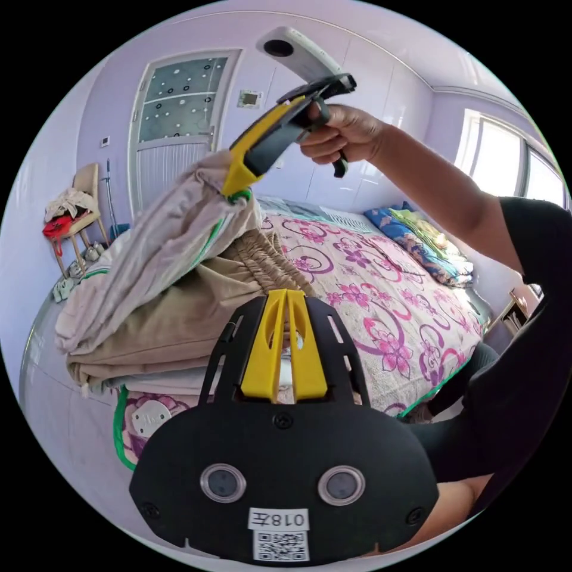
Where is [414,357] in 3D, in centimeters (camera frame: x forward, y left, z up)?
(36.0, -34.8, -18.3)

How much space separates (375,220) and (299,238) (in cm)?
121.8

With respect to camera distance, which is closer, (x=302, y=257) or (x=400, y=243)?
(x=302, y=257)

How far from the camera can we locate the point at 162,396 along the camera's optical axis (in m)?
0.183

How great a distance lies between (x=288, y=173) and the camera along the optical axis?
4.232 ft

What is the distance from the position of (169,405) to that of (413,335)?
627mm

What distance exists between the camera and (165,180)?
1.086m

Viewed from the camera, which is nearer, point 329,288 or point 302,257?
point 329,288

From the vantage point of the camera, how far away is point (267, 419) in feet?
0.151

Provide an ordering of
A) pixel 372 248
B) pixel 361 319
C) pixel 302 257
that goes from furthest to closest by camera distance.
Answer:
pixel 372 248, pixel 302 257, pixel 361 319

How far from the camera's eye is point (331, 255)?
0.701 m

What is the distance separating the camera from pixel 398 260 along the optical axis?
2.918ft

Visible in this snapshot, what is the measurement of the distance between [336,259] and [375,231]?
3.183 ft

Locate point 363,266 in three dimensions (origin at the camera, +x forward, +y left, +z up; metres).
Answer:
(0.714, -0.344, 0.114)

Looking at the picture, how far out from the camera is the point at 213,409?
0.048 meters

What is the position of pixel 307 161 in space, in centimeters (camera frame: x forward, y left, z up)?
(124.3, -17.5, 116.8)

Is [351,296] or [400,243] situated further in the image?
[400,243]

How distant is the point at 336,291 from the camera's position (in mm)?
512

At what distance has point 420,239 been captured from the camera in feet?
3.577

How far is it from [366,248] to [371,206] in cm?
115.8

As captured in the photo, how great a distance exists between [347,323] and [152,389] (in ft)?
1.416

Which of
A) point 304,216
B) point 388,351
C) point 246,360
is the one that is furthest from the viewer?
point 304,216

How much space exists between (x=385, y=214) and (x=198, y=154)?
72.21 inches
